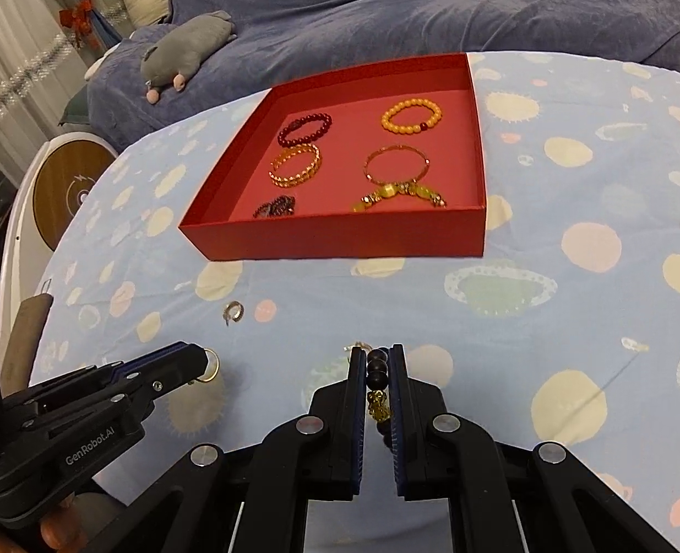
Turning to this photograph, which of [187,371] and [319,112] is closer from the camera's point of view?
[187,371]

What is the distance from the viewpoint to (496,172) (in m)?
0.25

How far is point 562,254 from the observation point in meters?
0.20

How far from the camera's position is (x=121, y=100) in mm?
968

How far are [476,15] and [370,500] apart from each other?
96.3 cm

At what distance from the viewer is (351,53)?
2.499 feet

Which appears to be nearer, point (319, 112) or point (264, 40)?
point (319, 112)

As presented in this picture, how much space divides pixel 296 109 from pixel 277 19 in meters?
1.04

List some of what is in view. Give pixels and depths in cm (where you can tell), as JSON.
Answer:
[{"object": "dark bead bracelet", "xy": [379, 384]}, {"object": "red box", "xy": [343, 237], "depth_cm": 23.1}]

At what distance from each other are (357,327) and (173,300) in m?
0.19

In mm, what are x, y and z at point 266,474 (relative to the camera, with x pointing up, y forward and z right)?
(-39, 59, -15)

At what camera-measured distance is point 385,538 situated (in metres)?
0.14

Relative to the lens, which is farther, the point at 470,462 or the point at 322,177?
the point at 322,177

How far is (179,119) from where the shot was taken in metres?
0.99

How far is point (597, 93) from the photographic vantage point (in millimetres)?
271

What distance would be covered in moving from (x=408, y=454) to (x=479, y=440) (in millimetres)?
16

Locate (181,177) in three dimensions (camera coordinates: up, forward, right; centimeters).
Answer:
(13.6, 43.0, -22.6)

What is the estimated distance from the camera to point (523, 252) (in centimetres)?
20.8
